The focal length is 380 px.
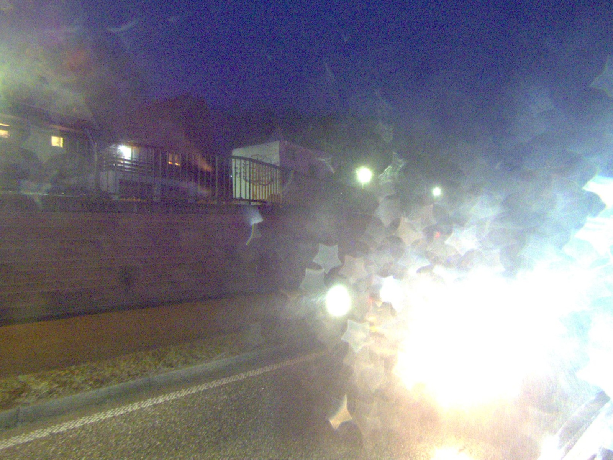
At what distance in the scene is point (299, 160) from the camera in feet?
48.7

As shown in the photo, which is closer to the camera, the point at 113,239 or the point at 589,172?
the point at 113,239

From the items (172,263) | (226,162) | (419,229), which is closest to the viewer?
(419,229)

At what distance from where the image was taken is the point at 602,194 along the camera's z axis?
156ft

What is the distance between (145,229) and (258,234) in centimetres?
246

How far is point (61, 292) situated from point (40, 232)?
3.06 ft

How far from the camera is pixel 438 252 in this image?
18.5 feet

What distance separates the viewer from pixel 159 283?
664 centimetres

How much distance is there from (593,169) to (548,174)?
133 ft

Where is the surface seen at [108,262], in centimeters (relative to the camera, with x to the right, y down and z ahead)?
(-326, 52, 606)

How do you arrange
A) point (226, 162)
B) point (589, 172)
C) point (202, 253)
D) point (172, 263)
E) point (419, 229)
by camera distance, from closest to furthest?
point (419, 229) < point (172, 263) < point (202, 253) < point (226, 162) < point (589, 172)

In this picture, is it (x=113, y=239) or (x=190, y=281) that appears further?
(x=190, y=281)

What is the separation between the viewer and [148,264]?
6479 mm

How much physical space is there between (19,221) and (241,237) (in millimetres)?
3821

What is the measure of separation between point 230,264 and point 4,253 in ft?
12.2

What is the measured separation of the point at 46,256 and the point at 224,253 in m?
3.06

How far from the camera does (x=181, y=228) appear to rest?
6923 millimetres

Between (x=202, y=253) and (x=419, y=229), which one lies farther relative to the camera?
(x=202, y=253)

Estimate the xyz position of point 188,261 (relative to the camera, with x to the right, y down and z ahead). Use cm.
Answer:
(-224, 56, 703)

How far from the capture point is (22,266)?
5.25m

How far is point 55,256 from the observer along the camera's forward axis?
5.55m

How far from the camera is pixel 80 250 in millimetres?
5751

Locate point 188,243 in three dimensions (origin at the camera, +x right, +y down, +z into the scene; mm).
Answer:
(-2222, 237, 7017)
